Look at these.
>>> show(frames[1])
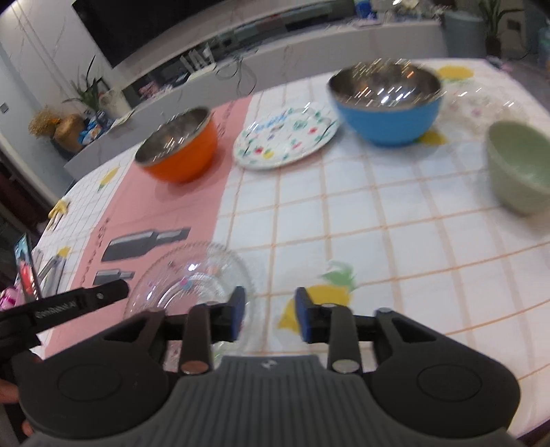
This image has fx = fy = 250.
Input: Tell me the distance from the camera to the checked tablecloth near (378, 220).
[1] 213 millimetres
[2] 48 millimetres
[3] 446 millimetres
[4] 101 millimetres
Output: 1
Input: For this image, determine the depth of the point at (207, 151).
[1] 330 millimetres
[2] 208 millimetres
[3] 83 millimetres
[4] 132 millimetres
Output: 1
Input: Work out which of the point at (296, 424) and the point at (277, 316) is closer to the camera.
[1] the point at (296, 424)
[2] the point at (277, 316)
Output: 1
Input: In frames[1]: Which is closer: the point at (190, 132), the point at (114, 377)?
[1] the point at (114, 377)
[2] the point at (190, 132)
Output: 1
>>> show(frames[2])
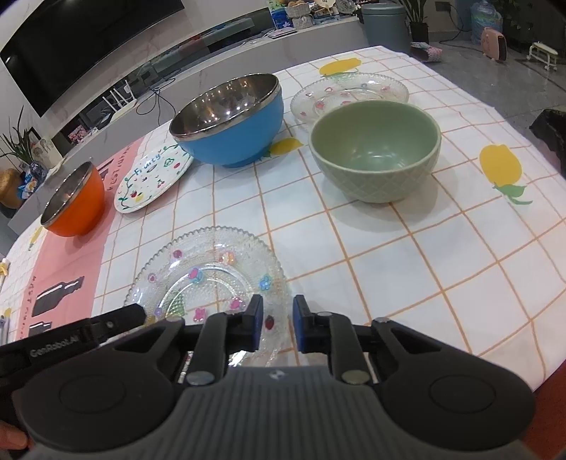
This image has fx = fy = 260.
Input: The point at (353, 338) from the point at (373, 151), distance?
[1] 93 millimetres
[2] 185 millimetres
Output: 2
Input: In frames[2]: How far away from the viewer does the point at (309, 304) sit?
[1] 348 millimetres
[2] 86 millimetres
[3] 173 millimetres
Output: 3
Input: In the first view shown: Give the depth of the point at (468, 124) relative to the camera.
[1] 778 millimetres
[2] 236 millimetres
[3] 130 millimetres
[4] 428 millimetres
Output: 2
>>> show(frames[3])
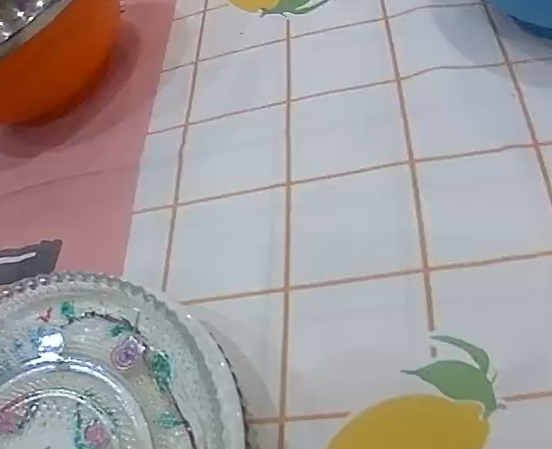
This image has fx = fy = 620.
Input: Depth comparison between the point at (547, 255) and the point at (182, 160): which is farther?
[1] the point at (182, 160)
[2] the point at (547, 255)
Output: 1
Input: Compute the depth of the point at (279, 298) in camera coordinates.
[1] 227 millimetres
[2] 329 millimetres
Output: 1
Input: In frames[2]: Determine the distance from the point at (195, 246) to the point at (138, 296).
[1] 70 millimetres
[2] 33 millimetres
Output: 1
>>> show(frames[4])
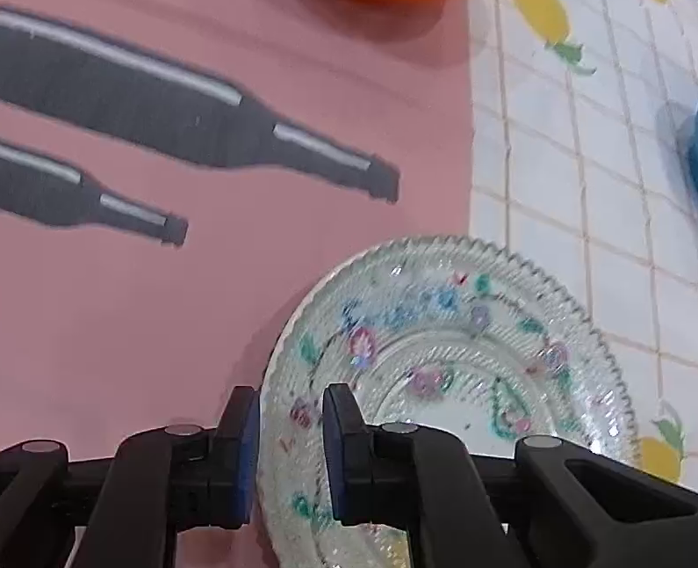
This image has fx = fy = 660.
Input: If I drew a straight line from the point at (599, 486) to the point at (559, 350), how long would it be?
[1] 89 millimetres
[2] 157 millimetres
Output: 2
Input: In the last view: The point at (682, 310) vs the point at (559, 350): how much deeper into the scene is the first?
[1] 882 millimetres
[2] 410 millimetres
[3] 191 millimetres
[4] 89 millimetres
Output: 4
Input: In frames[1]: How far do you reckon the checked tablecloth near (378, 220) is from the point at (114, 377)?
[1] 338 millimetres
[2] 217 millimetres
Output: 2
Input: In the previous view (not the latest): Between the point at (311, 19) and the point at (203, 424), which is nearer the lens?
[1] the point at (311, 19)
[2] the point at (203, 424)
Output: 2
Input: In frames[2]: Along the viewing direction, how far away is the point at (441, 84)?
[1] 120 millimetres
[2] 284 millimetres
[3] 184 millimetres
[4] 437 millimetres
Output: 2
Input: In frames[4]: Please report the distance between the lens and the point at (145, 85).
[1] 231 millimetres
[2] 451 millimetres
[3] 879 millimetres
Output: 1
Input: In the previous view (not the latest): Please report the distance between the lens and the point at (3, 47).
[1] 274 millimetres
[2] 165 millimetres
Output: 1
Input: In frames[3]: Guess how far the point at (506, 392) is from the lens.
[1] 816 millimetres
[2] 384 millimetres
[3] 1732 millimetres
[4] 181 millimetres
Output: 4
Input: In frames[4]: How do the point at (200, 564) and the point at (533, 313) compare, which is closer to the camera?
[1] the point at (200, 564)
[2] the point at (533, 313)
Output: 1
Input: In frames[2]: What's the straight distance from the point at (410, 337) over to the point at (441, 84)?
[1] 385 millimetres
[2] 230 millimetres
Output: 1
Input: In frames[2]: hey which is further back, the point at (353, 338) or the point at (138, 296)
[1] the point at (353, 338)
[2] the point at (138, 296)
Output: 2
